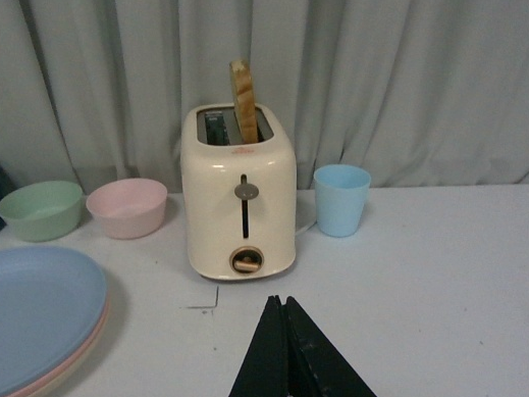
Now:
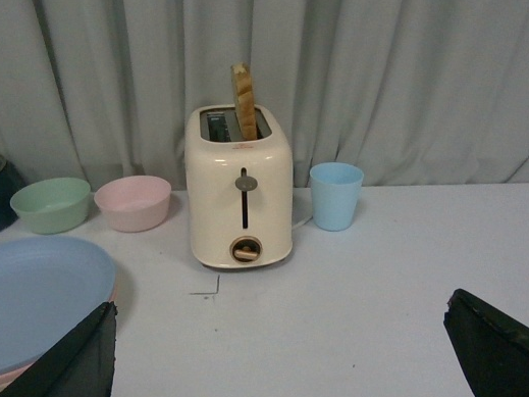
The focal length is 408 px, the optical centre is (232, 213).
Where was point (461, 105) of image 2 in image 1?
[473, 103]
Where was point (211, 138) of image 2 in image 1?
[209, 140]
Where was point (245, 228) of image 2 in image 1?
[245, 237]
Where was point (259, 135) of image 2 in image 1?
[260, 137]
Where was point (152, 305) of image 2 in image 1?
[146, 321]
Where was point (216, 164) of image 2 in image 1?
[214, 170]
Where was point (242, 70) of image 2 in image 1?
[241, 68]
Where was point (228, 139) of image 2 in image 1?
[227, 141]
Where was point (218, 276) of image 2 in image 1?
[217, 287]
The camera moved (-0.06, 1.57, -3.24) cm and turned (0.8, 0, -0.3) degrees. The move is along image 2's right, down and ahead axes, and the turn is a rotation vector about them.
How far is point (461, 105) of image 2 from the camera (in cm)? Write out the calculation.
Match in image 1: (473, 103)
Lens distortion: small
Without the rotation = (473, 103) rotated by (-0.8, 0, 0.3) degrees = (473, 110)
Disparity in x = 473 − 461 = 12 px
Pixels from centre = 473 − 232 = 241 px
Depth = (focal length × move right − pixels from centre × move ahead) / disparity = (408 × (-0.06) − 241 × (-3.24)) / 12 = (-24.48 − (-780.84)) / 12 = 756.36 / 12 = 63.0 cm
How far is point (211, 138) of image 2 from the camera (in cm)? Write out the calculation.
Match in image 1: (209, 140)
Lens distortion: small
Without the rotation = (209, 140) rotated by (-0.8, 0, 0.3) degrees = (209, 146)
Disparity in y = 146 − 138 = 8 px, too small to triangulate
Estimated depth ≈ 52.2 cm
